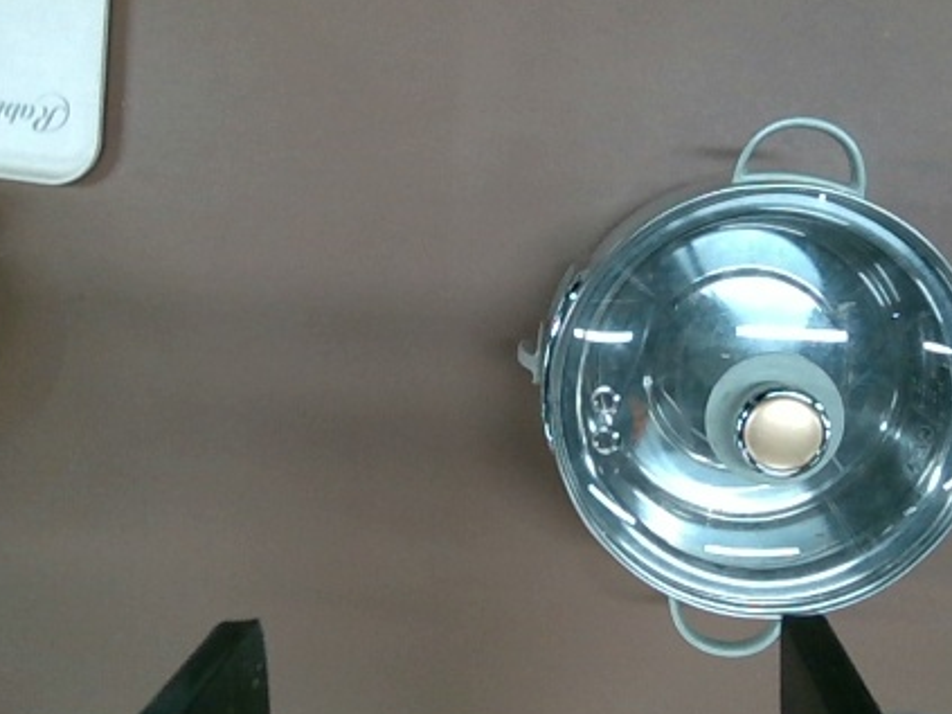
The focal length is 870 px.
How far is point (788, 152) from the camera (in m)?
0.580
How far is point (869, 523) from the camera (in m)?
0.518
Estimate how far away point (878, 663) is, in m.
0.619
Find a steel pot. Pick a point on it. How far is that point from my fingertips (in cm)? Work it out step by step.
Where the fingertips would meet: at (524, 631), depth ≈ 16.4 cm
Steel pot: at (764, 368), depth ≈ 44.2 cm
Forward = object depth - fingertip depth = 44.2 - 16.4 = 27.8 cm
Right of the fingertips ≈ 10.3 cm
Down from the fingertips ≈ -3.2 cm
Straight-line distance = sqrt(forward^2 + right^2 + down^2) = sqrt(27.8^2 + 10.3^2 + (-3.2)^2) = 29.8 cm
